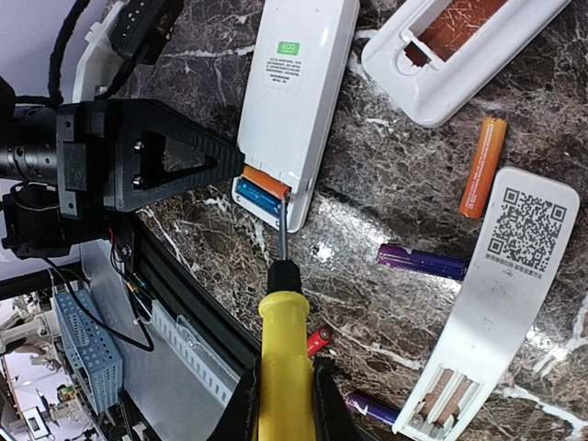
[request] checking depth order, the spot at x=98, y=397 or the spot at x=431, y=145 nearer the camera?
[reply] spot at x=431, y=145
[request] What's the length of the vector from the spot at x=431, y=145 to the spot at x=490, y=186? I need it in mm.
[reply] 33
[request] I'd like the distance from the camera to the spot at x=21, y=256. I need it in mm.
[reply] 286
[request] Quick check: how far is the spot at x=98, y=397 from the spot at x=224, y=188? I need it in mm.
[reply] 623
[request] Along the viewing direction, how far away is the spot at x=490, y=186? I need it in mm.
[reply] 110
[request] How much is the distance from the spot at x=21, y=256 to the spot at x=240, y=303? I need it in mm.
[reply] 288
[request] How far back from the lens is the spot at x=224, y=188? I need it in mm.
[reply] 224
